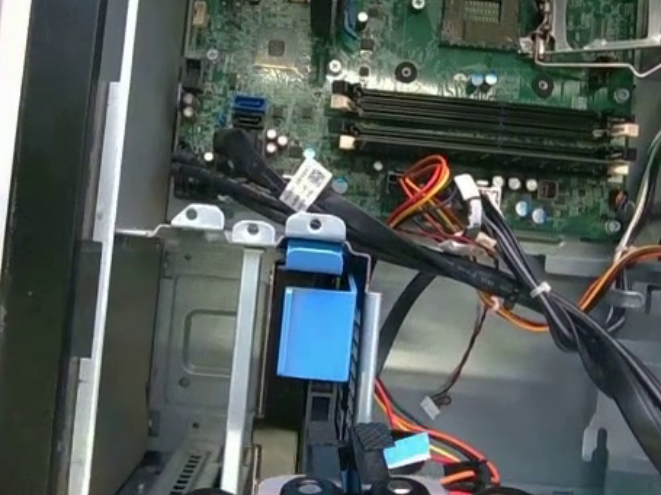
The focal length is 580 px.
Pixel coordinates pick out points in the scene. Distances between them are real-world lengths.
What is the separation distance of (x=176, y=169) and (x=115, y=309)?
8.1cm

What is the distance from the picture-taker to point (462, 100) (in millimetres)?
304

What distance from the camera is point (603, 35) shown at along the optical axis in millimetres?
316

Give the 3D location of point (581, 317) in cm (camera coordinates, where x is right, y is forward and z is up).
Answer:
(10.9, 25.5, -3.0)

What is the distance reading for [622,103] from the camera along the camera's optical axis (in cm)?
31.6

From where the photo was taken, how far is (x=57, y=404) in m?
0.150

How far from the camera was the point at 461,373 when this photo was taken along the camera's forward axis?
33.0 cm

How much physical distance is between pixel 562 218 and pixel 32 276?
265 mm

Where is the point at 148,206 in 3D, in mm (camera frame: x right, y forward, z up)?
(-84, 265, 19)

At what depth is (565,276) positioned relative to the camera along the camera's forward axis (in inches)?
12.76

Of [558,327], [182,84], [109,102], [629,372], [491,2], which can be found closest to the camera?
[109,102]

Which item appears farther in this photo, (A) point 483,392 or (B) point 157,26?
(A) point 483,392

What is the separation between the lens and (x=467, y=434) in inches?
13.00

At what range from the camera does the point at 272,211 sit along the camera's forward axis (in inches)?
9.74

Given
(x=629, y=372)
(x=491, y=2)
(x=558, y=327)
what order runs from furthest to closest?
(x=491, y=2) > (x=558, y=327) > (x=629, y=372)

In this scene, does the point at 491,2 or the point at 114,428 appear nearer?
the point at 114,428

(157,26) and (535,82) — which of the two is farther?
(535,82)

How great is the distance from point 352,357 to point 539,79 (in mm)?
215

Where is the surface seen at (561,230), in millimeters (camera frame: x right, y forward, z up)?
(125, 317, 10)

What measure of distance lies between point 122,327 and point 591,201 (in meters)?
0.249

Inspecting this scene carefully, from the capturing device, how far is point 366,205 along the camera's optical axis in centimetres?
31.1

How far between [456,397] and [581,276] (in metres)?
0.096

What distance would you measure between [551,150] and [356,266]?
6.90 inches
